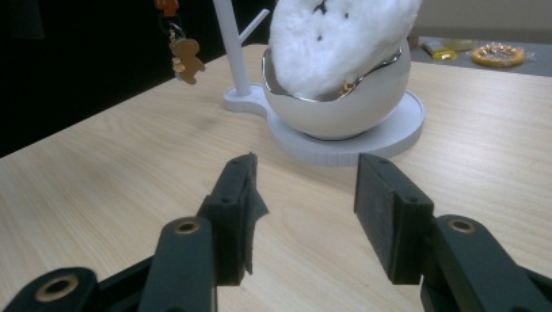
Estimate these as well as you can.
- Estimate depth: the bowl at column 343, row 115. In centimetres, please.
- 23.8 cm.
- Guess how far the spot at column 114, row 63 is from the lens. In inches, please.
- 24.6 in.
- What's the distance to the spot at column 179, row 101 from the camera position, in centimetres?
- 45.0 cm.
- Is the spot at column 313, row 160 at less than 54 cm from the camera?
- Yes.
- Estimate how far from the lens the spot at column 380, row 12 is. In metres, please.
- 0.188 m.
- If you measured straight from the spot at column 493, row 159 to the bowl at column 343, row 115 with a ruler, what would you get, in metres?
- 0.138 m.
